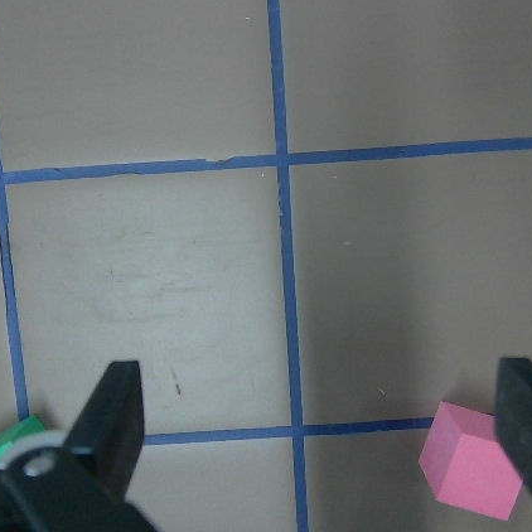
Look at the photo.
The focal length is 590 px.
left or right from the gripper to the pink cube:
Right
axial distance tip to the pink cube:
26.1cm
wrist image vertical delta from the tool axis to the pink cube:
Down by 21.0cm
